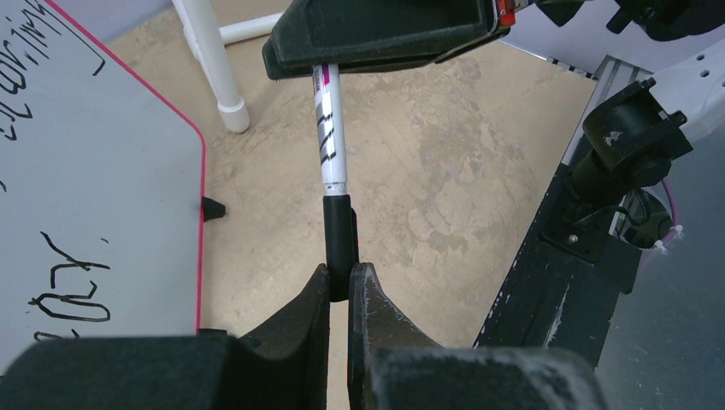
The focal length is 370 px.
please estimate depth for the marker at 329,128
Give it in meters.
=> 0.138 meters
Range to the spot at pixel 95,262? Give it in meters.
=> 0.274 meters
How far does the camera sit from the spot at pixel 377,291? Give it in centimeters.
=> 11.0 centimeters
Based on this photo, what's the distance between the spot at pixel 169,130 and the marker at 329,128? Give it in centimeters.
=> 34.8 centimeters
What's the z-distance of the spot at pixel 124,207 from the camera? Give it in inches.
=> 12.4 inches
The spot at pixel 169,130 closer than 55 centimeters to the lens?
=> yes
